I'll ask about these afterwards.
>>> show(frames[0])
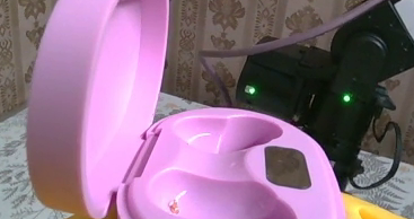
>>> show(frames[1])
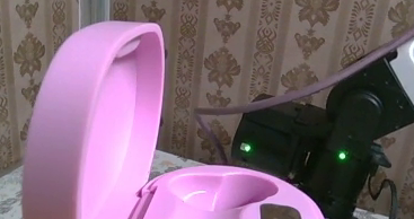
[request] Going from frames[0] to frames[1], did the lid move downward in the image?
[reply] Yes.
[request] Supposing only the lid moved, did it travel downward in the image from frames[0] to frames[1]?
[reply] Yes.
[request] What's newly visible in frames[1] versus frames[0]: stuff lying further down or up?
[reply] Up.
